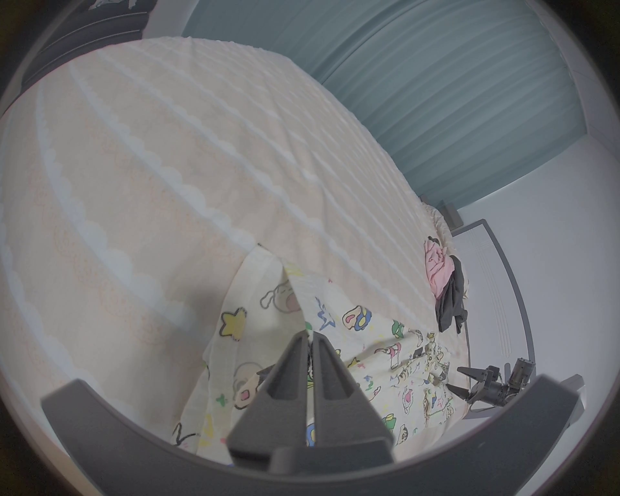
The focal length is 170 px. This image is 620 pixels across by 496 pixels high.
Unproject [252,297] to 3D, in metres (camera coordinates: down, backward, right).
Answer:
(0.036, -0.117, -0.043)

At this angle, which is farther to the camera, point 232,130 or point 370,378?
point 232,130

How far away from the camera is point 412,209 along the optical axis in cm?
71.4

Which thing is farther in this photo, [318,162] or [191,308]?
[318,162]

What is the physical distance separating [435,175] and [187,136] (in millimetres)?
1772

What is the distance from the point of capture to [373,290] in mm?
239

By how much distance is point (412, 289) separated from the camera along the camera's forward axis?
349mm

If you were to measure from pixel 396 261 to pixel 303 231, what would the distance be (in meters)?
0.251

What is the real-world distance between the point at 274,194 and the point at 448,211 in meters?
1.955

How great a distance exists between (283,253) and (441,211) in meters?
1.977

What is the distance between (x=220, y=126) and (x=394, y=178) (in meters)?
0.797

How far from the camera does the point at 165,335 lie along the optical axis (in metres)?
0.077

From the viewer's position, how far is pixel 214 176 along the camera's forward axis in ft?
0.464

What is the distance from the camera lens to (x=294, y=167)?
0.227m

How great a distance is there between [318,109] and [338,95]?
3.028 ft

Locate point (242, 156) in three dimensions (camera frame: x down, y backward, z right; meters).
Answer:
(-0.106, -0.172, -0.079)

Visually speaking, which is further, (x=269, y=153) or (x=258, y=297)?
(x=269, y=153)

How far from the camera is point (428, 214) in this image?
1.132m

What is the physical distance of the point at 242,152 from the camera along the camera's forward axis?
176 millimetres

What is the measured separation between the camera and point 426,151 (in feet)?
3.631

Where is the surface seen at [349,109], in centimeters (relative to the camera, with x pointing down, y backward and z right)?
(-107.4, -105.4, 30.8)

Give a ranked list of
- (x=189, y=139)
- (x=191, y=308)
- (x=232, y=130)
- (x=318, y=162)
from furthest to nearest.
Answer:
(x=318, y=162), (x=232, y=130), (x=189, y=139), (x=191, y=308)

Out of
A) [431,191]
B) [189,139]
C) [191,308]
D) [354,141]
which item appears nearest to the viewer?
[191,308]
